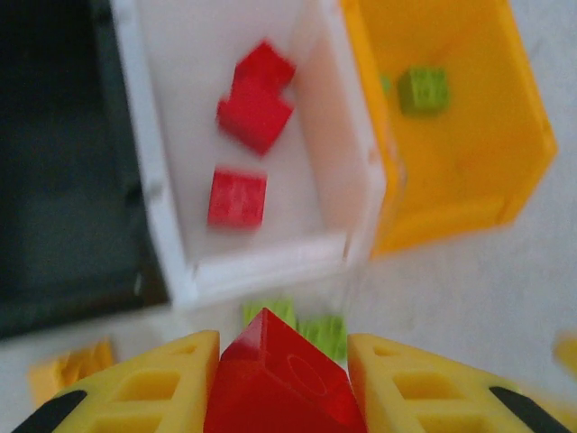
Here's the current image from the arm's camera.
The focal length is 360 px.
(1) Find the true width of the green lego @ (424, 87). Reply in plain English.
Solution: The green lego @ (424, 87) measures 3.6 centimetres across.
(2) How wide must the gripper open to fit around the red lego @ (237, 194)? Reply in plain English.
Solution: The span of the red lego @ (237, 194) from edge to edge is 3.2 centimetres.
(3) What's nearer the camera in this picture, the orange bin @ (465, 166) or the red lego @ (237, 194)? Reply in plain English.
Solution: Between the orange bin @ (465, 166) and the red lego @ (237, 194), the one that comes first in depth is the red lego.
